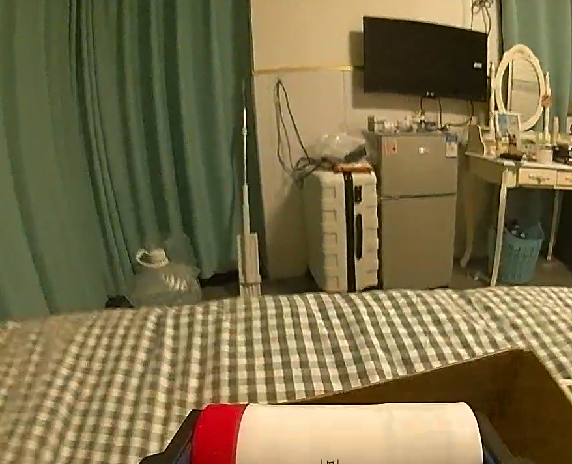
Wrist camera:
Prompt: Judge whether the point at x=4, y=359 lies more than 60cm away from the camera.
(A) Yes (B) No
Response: (B)

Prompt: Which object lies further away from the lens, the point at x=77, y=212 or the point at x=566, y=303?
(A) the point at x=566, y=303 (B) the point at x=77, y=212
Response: (B)

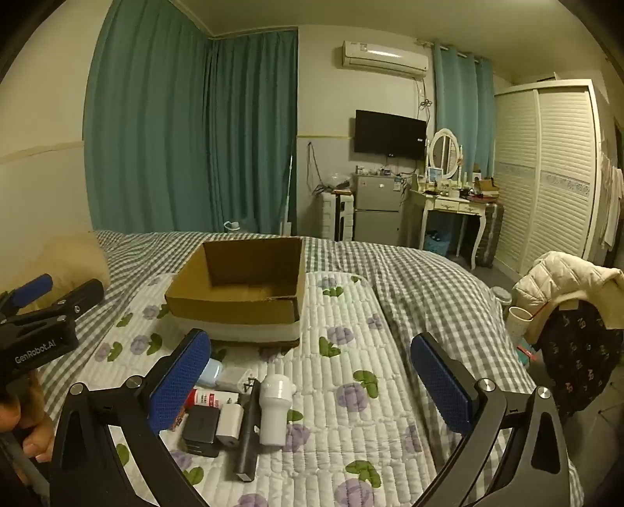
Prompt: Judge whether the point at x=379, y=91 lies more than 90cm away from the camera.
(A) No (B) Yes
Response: (B)

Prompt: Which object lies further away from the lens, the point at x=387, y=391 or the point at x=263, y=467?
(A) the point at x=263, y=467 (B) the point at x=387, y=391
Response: (B)

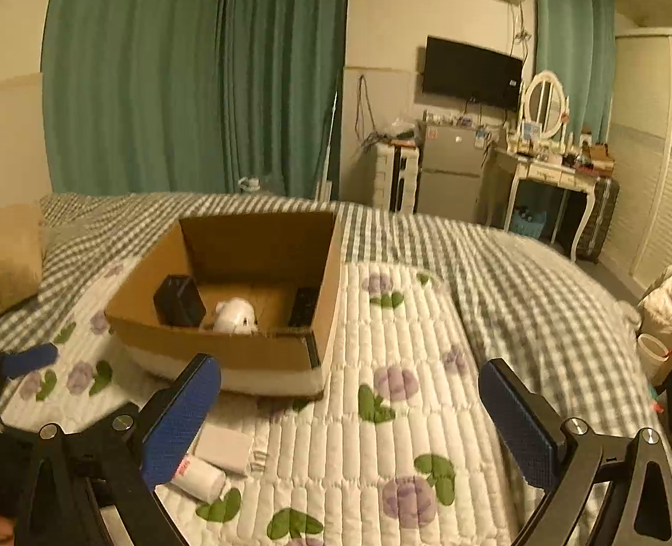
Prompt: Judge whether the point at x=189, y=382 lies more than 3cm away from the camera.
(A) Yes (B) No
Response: (A)

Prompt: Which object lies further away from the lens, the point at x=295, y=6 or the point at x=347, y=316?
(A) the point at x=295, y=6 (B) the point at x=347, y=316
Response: (A)

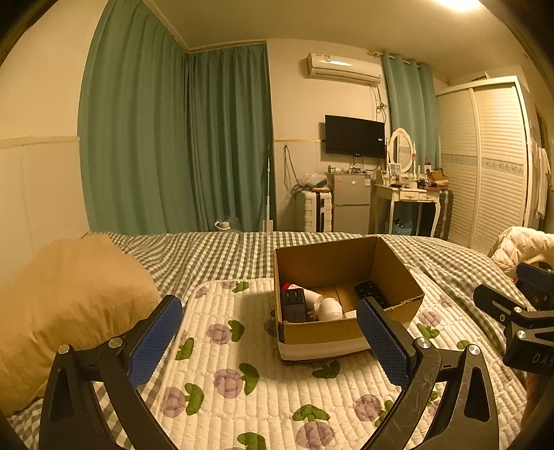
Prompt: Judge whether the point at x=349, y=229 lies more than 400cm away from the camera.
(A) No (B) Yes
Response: (A)

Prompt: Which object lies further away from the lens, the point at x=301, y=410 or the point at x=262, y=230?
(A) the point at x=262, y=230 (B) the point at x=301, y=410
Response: (A)

